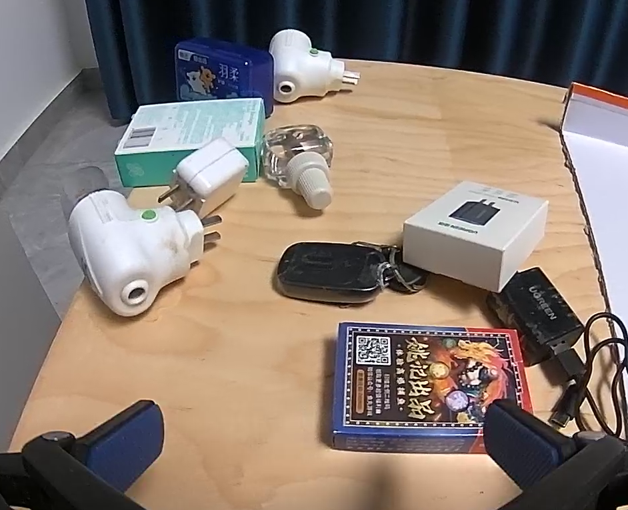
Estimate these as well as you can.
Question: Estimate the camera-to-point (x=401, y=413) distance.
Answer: about 185 millimetres

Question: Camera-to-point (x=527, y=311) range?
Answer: about 218 millimetres

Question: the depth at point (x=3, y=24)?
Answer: about 751 millimetres

